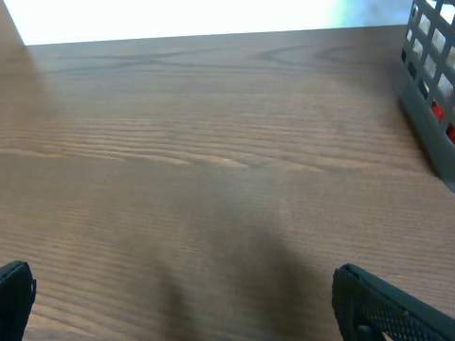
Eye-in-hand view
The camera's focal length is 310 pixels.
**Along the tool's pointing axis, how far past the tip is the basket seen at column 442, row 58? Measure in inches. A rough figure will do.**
8

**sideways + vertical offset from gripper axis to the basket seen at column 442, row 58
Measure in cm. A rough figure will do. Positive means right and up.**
21, 5

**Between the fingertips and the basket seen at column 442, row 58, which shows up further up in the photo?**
the basket seen at column 442, row 58

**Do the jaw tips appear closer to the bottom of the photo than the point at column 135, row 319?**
no

